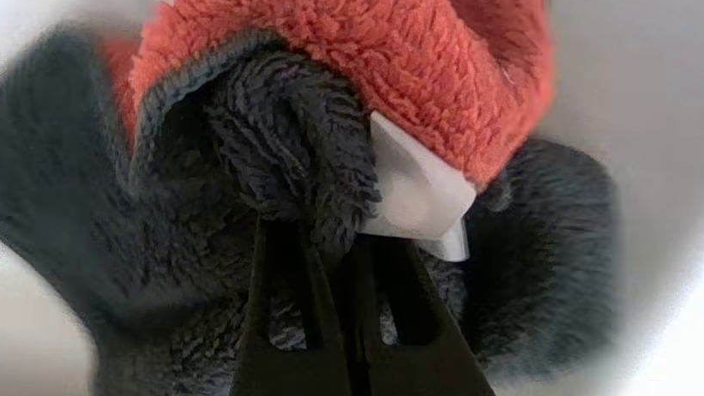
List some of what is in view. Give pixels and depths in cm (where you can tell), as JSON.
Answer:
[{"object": "towel", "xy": [93, 230], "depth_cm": 14.9}, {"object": "white tag", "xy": [419, 196]}]

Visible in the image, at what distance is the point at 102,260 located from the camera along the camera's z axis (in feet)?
0.49

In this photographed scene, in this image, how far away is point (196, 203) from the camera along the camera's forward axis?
0.14 meters

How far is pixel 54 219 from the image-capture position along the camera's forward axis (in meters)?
0.15

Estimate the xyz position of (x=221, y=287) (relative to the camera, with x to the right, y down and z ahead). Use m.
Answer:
(-0.033, 0.023, 0.137)

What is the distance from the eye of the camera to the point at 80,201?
0.487ft

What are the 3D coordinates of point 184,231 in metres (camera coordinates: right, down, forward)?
(-0.044, 0.009, 0.139)

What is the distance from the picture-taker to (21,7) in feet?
0.48

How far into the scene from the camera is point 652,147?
0.581 feet

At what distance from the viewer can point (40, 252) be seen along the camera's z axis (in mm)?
154

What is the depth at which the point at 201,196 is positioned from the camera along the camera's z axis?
134 mm
